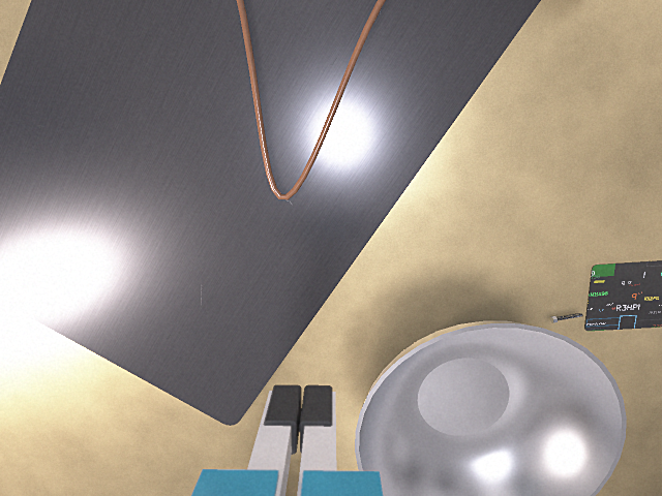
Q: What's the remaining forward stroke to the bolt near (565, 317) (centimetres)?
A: 12.8 centimetres.
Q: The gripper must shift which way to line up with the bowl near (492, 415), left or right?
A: Right, no doubt.
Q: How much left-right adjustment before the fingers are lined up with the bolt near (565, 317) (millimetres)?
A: Best guess: 187 millimetres right.
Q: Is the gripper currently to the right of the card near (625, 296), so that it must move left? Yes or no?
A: No
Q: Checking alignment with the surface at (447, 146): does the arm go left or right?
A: Right.
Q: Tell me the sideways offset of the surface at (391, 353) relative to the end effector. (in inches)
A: Best guess: 2.3 inches right.
